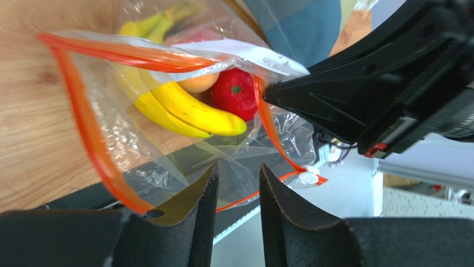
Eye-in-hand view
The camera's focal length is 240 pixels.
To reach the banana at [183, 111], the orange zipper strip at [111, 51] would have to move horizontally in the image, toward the right.
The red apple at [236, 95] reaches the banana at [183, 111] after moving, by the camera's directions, 52 mm to the left, 25 mm down and 52 mm back.
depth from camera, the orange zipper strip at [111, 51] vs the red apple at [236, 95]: closer
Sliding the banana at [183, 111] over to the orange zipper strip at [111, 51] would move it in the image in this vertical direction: up.
